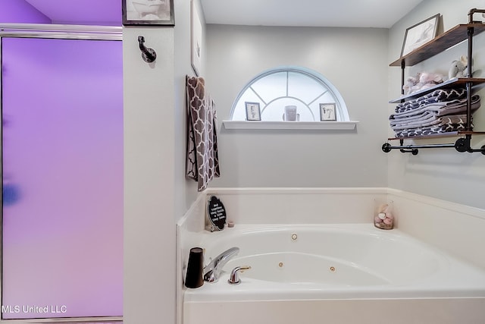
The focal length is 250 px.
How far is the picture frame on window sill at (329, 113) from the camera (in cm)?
226.2
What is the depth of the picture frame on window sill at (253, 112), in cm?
223.4
